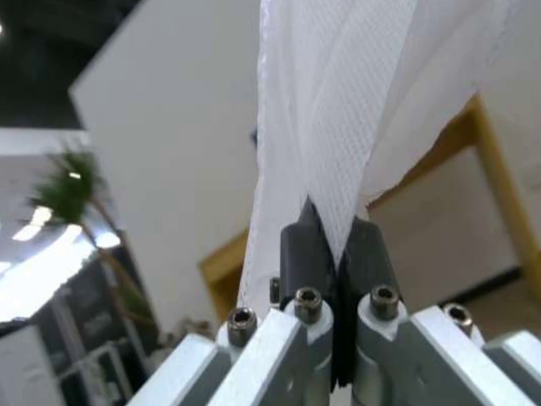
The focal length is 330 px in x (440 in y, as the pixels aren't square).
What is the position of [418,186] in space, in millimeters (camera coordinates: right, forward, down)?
(804, 1762, -69)

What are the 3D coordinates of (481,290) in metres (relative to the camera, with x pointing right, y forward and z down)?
(1.095, 1.636, 0.338)

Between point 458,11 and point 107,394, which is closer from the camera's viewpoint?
point 458,11

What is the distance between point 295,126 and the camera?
0.13 meters

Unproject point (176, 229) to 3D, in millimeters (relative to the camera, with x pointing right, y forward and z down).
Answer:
(-639, 2341, 141)

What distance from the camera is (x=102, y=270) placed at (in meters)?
3.12

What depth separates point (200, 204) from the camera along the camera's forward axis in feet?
7.32

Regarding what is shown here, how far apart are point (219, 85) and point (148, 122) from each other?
23.58 inches

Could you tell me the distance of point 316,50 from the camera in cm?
12.0

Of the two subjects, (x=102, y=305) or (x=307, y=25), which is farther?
(x=102, y=305)

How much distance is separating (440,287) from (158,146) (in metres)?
1.89

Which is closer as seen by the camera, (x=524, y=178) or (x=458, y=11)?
(x=458, y=11)

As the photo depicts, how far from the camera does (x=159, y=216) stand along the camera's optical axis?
239.2 cm

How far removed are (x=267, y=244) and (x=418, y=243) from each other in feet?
6.00

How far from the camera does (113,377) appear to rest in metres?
2.72

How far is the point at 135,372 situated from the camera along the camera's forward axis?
2.99m

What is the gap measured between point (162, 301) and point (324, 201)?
254.2 cm

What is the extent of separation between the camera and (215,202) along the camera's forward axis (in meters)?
2.18

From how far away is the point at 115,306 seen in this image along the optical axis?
10.093 feet

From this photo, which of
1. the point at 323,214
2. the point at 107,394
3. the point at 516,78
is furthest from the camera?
the point at 107,394

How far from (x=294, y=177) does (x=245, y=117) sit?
1.93m

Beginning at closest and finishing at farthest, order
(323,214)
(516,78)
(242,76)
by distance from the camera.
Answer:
(323,214), (516,78), (242,76)

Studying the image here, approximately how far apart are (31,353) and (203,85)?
5.588ft
